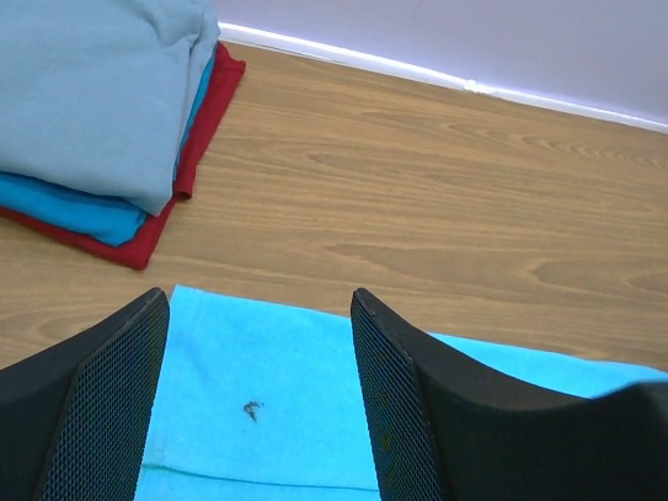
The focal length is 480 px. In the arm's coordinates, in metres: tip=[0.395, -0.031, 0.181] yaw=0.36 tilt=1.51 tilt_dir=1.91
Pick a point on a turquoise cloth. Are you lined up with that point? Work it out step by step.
Turquoise cloth: pixel (111, 220)
Where the gripper would land if it went straight down: (195, 432)
Offset right in the image: about -0.069 m
Offset up in the image: about 0.119 m
Image right, in the arm's axes = (cos(yaw), sin(yaw)) = (cos(0.36), sin(0.36)) = (0.936, 0.352)
Image up, in the arm's axes = (-sin(yaw), cos(yaw)) = (-0.352, 0.936)
Move = offset right * image right + offset up * image up = -0.069 * (0.936, 0.352) + 0.119 * (-0.352, 0.936) = (-0.106, 0.087) m
Target = tip + move = (0.395, -0.031) + (-0.106, 0.087) = (0.289, 0.056) m
Length of the move = sqrt((-0.106)^2 + 0.087^2) = 0.137 m
Lined up (within 0.02 m)? 0.137 >= 0.02, so no
